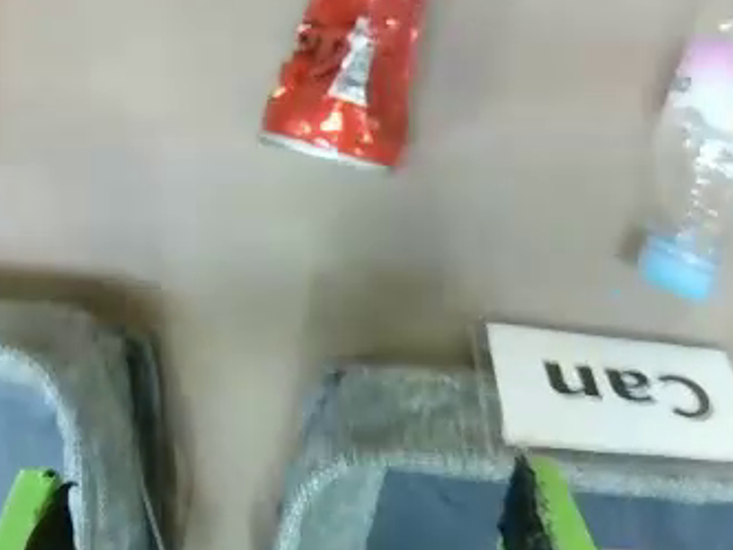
Q: If I'm looking through this camera, how far away is the spot at pixel (572,215)? Report lengths in centimeters. Just the number.
A: 32.8
Q: the depth at the spot at pixel (235,506)? Report lengths in centimeters. Just the number.
A: 34.9
Q: Any idea how far the spot at pixel (524,263) is from the spot at pixel (650,469)? Report lengths in centimeters. Just the number.
A: 10.4
Q: Determine the distance from the spot at pixel (235,506) to the spot at pixel (80,144). Report lengths in centimeters. Just the number.
A: 17.4
Q: The spot at pixel (80,144) closer than 15 cm to the lens?
A: nope
Q: The spot at pixel (524,263) — depth? Report lengths in centimeters. Just the number.
A: 33.1
Q: How much greater is the camera distance to the spot at pixel (36,394) than to the spot at pixel (650,469)? Report lengths in centimeters. Just the number.
A: 6.3
Q: Distance of the spot at pixel (570,107) from the lens? Report lengths in centimeters. Just the number.
A: 31.9
